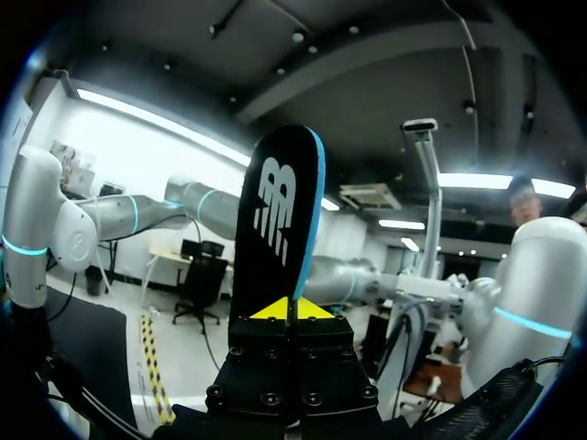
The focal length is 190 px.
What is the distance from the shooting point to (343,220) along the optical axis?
4770mm

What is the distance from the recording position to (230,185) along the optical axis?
3.211 meters

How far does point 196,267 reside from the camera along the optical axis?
1956mm

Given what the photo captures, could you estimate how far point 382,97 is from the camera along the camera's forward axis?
1.827 meters

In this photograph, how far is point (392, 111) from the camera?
1.971 m

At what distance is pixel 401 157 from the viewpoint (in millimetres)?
2770

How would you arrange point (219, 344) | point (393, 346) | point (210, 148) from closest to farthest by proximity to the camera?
point (393, 346) < point (219, 344) < point (210, 148)

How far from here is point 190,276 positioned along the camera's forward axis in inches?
76.55

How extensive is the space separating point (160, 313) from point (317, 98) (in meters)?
3.484

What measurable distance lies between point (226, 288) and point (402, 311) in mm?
3308

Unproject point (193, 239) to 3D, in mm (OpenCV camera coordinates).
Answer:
(-1629, 225, 2784)

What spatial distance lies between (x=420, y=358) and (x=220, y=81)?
3515mm

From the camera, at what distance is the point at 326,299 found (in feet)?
1.375

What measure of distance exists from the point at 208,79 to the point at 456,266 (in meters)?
7.379

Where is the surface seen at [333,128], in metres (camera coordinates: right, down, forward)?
(0.601, -1.528, 2.744)

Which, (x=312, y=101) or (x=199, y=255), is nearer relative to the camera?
(x=199, y=255)

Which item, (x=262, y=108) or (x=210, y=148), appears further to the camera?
(x=210, y=148)

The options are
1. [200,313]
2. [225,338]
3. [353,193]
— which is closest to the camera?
[225,338]

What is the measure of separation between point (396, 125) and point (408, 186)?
154.4cm

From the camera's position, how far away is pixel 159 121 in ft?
6.571

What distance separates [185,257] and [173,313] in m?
0.810

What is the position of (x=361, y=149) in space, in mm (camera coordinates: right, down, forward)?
(1140, -1300, 3005)

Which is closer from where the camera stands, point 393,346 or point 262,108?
point 393,346
